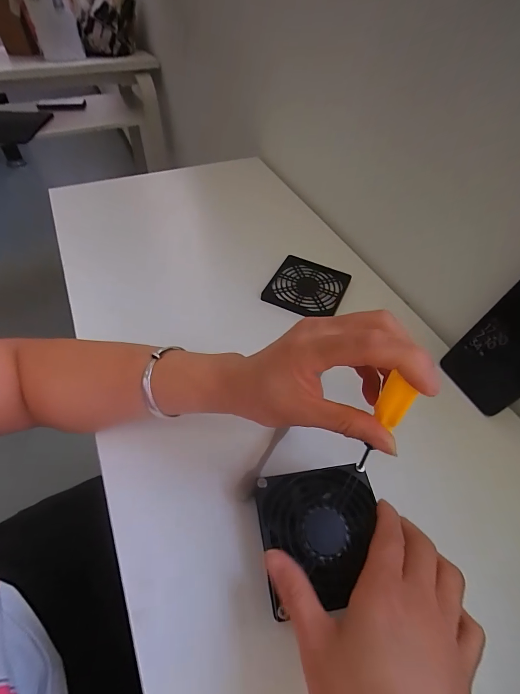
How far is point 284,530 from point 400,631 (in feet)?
0.321

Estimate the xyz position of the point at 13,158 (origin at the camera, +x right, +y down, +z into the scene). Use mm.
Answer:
(-1545, -1183, 2115)

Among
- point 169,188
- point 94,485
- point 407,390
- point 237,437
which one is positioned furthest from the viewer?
point 169,188

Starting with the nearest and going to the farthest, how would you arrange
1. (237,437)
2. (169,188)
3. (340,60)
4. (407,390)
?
(407,390) → (237,437) → (169,188) → (340,60)

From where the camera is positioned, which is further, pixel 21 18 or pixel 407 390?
pixel 21 18

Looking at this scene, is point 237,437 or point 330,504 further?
point 237,437

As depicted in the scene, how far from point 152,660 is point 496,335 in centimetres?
39.2

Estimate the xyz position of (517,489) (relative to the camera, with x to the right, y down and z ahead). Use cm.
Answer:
(28.2, 15.6, 36.9)

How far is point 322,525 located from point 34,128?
1500mm

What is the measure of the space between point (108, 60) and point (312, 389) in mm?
1372

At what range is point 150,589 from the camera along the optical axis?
0.252 metres

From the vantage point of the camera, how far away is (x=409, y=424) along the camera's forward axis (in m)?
0.412

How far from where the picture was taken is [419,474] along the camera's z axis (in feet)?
1.325

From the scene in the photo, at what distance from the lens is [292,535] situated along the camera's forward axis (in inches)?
9.91

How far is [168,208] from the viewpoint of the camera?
65.6 centimetres

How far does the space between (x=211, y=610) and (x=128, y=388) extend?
0.585 feet

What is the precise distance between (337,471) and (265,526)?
0.238 feet

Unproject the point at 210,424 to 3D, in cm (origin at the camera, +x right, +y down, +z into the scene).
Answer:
(-4.9, 7.6, 33.1)

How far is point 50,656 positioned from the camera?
330 mm

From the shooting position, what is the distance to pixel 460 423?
0.395 meters

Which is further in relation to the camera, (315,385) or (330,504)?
(330,504)

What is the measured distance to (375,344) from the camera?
169mm

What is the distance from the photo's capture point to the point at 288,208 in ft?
2.064
